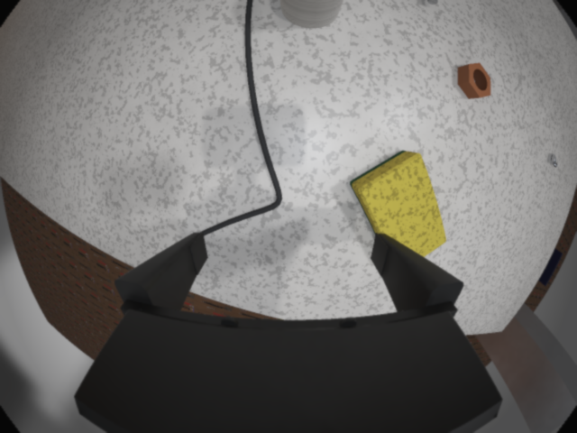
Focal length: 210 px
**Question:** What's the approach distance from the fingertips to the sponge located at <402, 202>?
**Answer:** ~3.4 cm

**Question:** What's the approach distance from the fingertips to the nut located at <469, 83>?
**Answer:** ~4.8 cm

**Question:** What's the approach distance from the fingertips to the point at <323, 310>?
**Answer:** ~5.9 cm

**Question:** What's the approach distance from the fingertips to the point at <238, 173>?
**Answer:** ~6.5 cm

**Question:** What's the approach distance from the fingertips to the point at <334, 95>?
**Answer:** ~6.5 cm

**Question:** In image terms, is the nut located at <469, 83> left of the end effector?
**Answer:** Nope

